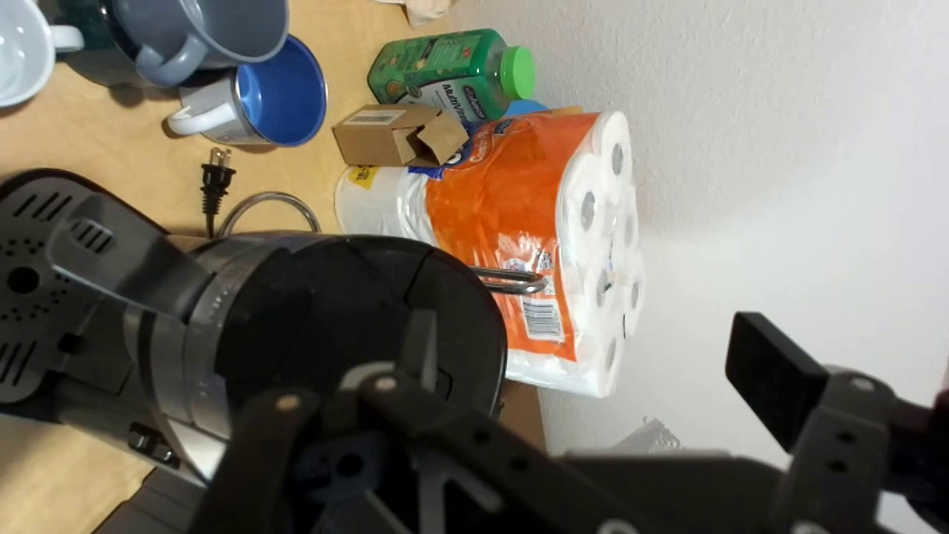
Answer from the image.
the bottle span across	3.7in
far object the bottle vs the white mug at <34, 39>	the bottle
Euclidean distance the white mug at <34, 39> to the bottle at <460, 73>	15.1in
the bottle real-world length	7.9in
